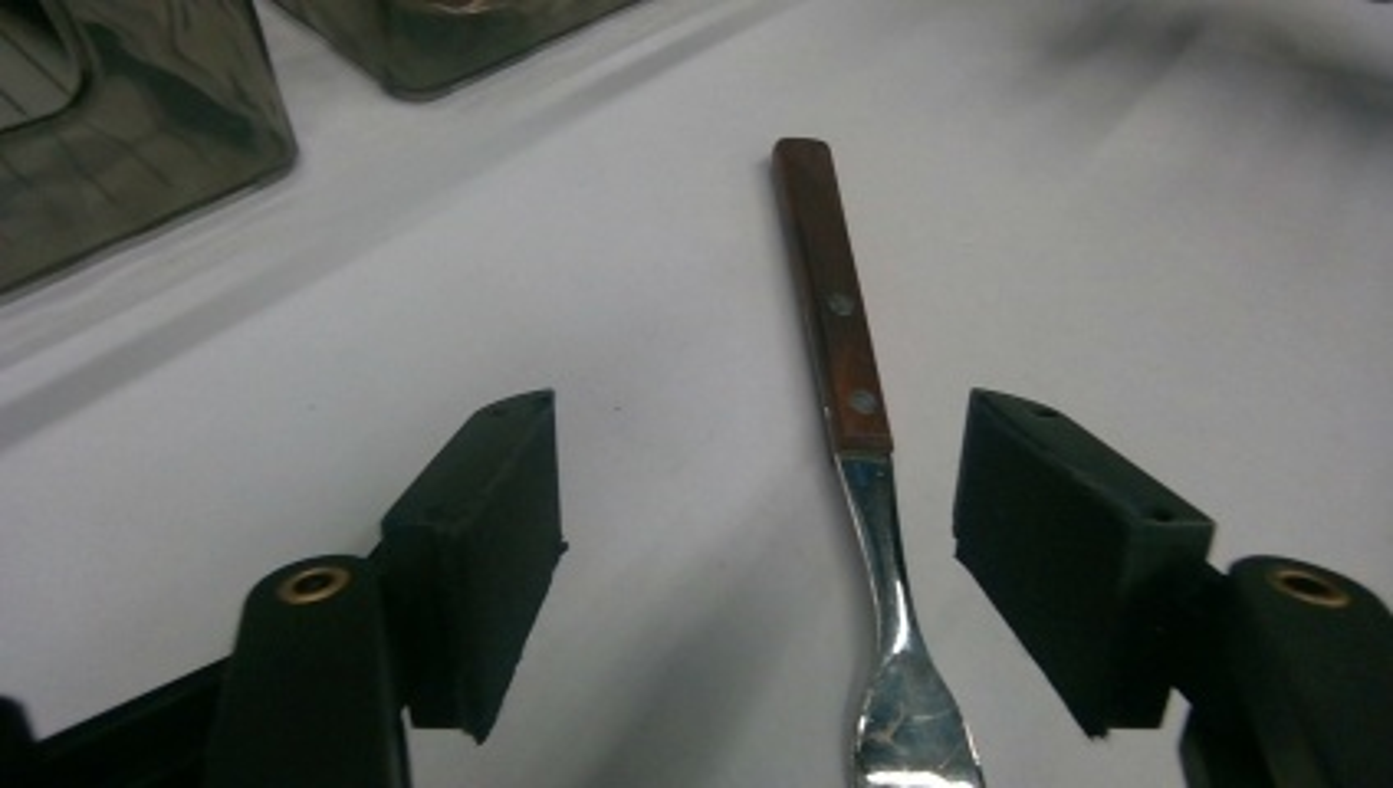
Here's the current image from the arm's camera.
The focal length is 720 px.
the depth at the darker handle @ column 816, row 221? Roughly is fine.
about 18 cm
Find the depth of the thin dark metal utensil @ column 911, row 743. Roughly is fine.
about 12 cm
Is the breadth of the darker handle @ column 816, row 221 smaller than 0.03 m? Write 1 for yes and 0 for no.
1
